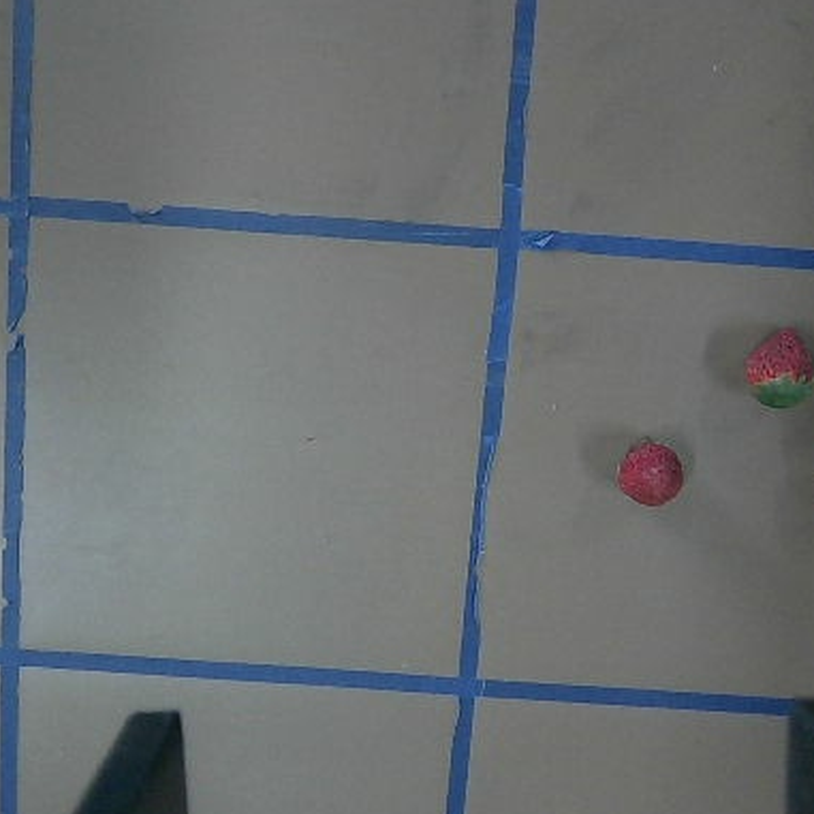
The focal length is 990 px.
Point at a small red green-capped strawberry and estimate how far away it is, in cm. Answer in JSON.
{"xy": [778, 366], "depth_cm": 47.7}
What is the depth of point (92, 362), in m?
0.50
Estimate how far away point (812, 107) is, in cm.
48.5
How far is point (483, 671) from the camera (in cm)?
52.7
